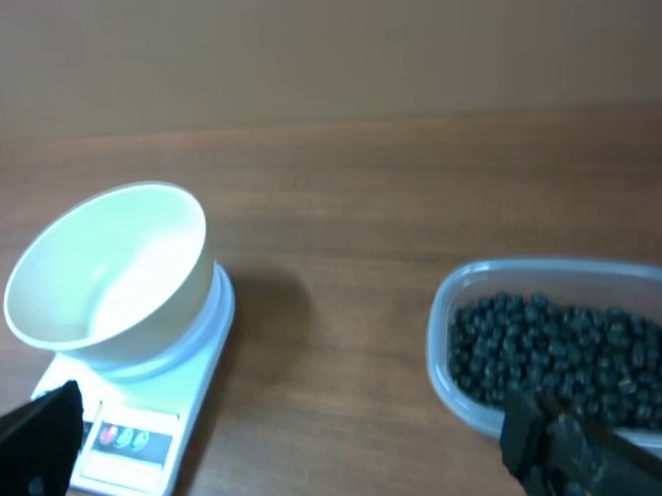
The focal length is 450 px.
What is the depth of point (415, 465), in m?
0.298
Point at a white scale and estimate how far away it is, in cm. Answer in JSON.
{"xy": [144, 400], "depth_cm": 35.2}
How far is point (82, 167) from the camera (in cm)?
67.1
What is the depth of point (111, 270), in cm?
42.8
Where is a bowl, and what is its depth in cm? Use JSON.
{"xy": [109, 280], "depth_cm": 42.5}
